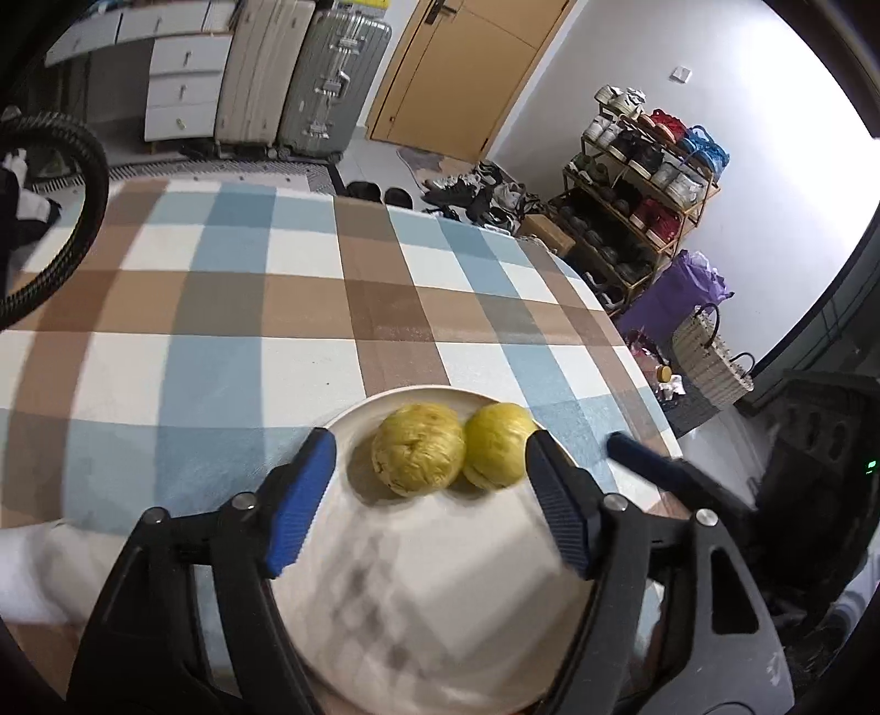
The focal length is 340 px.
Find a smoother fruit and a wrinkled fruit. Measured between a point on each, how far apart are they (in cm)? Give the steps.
Smoother fruit: at (498, 444), depth: about 16.7 cm
Wrinkled fruit: at (418, 458), depth: about 14.8 cm
Gap in the image plane: about 4.0 cm
Depth gap = 16.7 - 14.8 = 1.9 cm
Distance = sqrt(gap in the image plane^2 + depth gap^2) = sqrt(4.0^2 + 1.9^2) = 4.4 cm
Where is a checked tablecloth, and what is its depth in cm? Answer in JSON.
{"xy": [248, 308], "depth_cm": 21.2}
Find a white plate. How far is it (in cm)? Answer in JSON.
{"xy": [418, 594], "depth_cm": 13.9}
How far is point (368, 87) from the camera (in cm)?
115.3
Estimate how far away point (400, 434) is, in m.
0.15
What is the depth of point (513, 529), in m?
0.18
